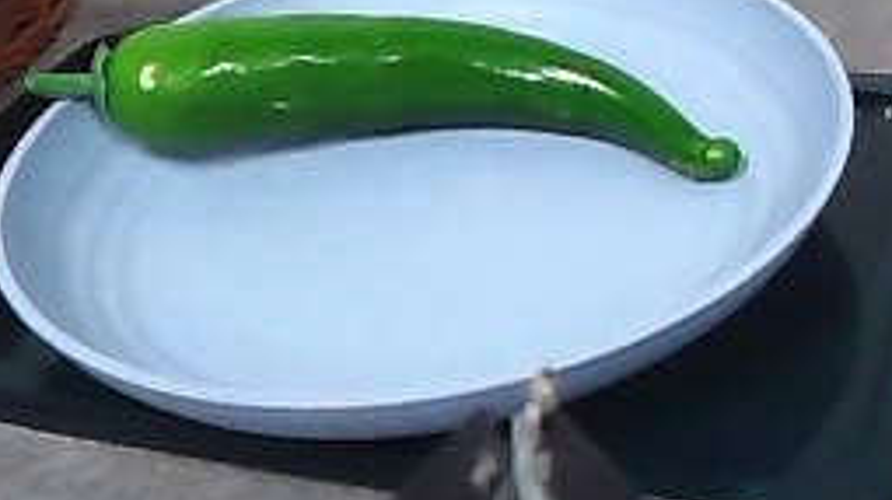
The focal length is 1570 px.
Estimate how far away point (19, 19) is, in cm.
46.3
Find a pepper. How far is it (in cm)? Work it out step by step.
Location: (201, 82)
Endpoints: (89, 71), (673, 104)
Size in pixels = √((673 − 89)² + (104 − 71)²) = 585 px
Physical size ≈ 14.6 cm
Depth = focal length × physical size ÷ size in pixels = 1570 × 14.6 ÷ 585 = 39.2 cm
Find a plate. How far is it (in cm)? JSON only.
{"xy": [341, 288], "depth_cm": 35.9}
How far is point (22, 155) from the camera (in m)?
0.378
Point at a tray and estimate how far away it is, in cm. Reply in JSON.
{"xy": [792, 431], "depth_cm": 30.6}
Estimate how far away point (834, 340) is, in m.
0.327
